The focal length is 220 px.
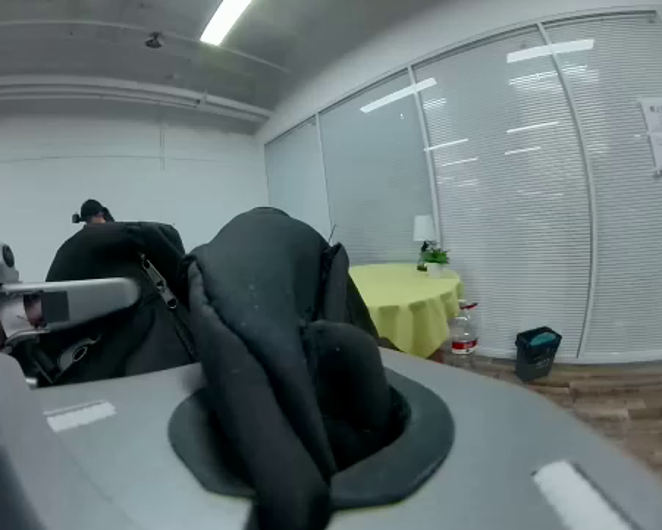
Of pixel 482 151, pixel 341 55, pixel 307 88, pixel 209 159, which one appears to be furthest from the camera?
pixel 209 159

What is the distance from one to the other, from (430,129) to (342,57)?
1.360 meters

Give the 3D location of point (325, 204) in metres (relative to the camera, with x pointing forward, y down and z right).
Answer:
(2.385, -0.662, -0.062)

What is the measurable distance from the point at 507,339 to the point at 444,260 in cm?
97.6

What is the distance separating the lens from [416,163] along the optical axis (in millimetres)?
1664

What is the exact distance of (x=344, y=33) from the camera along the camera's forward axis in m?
1.655

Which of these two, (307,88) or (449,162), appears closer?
(449,162)

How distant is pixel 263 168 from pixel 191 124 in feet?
4.050

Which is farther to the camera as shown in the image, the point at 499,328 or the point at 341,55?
the point at 341,55

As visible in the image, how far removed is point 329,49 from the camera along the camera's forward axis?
1.825 m

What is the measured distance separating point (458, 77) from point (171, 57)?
338.0 cm

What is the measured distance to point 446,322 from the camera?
3.621ft

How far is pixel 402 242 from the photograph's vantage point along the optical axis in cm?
190.5

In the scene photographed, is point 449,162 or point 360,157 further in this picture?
point 360,157

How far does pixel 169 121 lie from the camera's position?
6.926 feet

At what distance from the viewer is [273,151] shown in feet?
9.189

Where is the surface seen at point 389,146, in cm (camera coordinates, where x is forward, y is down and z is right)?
(176.7, -104.3, 54.1)

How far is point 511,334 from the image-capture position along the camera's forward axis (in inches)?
57.94

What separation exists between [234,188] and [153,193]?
108.4 cm

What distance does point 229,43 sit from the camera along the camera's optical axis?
1.748 meters

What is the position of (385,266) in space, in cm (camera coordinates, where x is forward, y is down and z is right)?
(187.7, 1.9, 46.0)

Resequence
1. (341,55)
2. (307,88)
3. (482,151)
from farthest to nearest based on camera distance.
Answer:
(307,88)
(341,55)
(482,151)

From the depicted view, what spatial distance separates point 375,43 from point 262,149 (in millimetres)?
2138
